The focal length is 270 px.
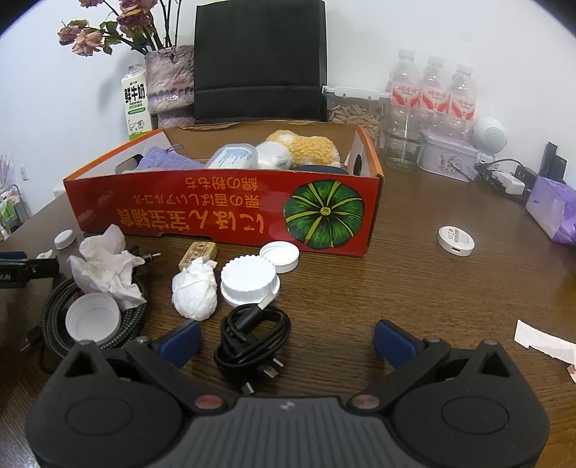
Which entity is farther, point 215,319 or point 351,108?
point 351,108

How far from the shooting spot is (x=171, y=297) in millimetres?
182

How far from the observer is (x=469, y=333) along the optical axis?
6.00 inches

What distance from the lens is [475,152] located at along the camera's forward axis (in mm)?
360

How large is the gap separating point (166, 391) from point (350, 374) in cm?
10.7

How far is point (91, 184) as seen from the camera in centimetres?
20.8

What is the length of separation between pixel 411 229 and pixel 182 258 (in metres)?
0.223

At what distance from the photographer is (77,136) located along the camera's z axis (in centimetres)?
68.9

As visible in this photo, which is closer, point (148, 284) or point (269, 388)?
point (269, 388)

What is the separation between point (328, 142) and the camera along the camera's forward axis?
325 mm

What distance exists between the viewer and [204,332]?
15.9cm

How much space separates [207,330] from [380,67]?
0.568 m

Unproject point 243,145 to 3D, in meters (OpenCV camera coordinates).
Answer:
(-0.045, -0.114, 0.248)

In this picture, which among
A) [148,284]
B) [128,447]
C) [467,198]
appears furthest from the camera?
[467,198]

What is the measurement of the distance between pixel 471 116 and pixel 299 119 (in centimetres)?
34.9

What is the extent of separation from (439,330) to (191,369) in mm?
160

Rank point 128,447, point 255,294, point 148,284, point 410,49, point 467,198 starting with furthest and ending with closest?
1. point 410,49
2. point 467,198
3. point 148,284
4. point 255,294
5. point 128,447

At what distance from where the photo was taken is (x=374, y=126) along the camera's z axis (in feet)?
1.366

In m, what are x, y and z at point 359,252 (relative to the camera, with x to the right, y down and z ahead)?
(0.058, -0.007, 0.213)

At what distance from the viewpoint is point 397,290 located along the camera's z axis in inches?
7.43

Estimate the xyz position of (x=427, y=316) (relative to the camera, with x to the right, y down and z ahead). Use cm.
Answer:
(9.8, 3.9, 16.8)

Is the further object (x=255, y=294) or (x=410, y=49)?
(x=410, y=49)

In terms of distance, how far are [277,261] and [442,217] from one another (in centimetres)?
21.4
